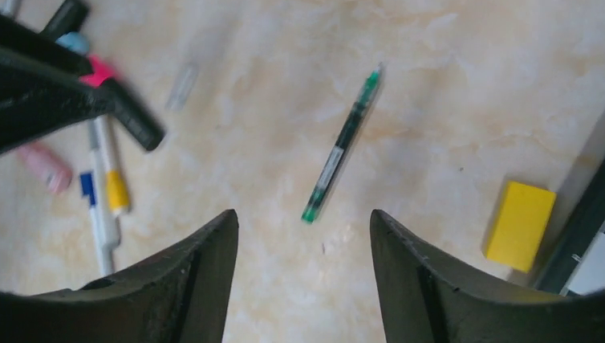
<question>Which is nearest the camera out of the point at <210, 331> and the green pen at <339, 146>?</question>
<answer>the point at <210, 331></answer>
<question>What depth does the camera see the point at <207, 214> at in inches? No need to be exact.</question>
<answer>approximately 12 inches</answer>
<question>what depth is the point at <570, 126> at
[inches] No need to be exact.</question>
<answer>approximately 8 inches</answer>
